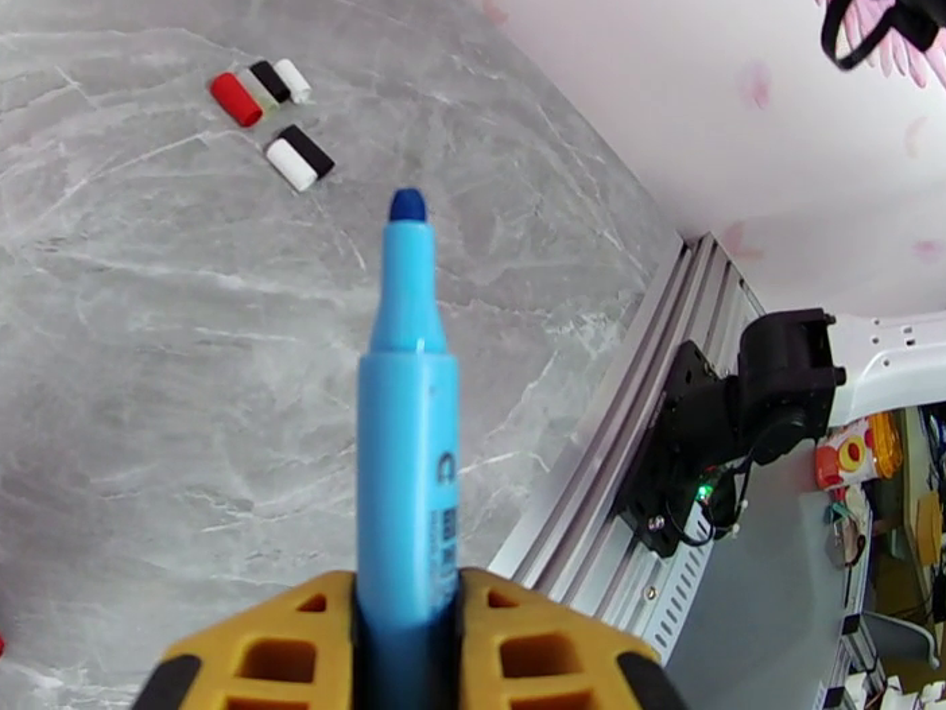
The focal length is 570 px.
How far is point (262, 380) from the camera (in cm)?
26.7
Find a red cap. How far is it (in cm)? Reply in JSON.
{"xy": [228, 90], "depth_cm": 31.7}
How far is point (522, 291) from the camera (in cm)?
38.7
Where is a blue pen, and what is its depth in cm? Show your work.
Position in the image: (407, 375)
Edge pixels: (357, 449), (457, 449)
Span in pixels = 457 - 357 = 100 px
Real span ≈ 1.4 cm
Distance = focal length · real span / span in pixels = 570 · 1.4 / 100 = 8.0 cm
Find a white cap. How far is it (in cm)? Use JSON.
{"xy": [283, 156], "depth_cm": 31.7}
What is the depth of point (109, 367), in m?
0.231
